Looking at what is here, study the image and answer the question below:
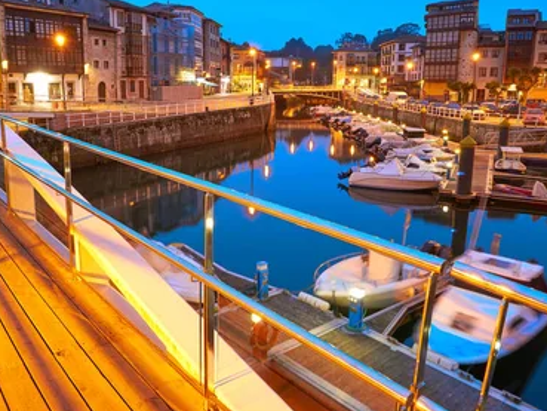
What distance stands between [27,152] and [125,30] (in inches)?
2050

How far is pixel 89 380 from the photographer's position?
8.93 ft

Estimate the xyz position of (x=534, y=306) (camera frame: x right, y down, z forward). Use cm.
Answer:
(62, 24, 127)

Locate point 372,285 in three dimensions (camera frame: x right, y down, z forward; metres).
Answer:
(2.66, 2.16, 14.03)

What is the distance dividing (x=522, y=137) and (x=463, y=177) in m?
14.7

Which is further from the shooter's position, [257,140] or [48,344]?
[257,140]

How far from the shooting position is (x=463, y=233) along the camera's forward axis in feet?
74.9

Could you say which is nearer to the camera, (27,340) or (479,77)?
(27,340)

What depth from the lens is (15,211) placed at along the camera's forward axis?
5575 mm

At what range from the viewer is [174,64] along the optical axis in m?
63.4

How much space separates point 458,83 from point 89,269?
219ft

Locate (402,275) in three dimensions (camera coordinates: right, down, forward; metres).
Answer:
(3.63, 1.96, 14.76)

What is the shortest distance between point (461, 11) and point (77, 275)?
73.1 metres

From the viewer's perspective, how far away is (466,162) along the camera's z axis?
83.9 ft

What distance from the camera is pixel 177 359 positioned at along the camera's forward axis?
2.86 metres

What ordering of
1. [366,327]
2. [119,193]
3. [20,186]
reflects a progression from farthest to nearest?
[119,193], [366,327], [20,186]

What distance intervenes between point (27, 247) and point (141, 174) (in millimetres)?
27431

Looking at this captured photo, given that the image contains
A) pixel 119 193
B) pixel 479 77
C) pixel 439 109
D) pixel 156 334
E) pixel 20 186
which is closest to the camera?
pixel 156 334

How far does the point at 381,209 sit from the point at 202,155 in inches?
697

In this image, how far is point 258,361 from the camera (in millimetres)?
9553

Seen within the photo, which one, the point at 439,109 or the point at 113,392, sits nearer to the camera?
the point at 113,392

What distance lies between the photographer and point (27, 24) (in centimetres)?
3943

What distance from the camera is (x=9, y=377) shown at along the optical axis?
2719 millimetres
